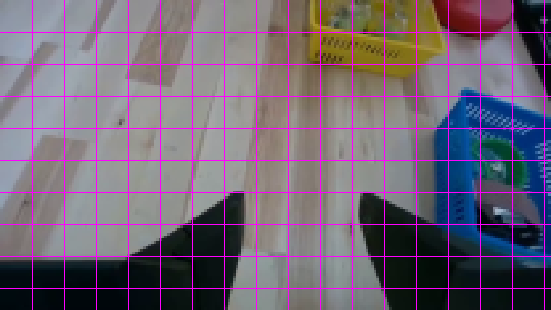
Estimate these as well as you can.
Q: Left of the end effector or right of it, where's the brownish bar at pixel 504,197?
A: Right!
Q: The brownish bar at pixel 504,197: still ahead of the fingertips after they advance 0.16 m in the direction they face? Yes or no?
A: No
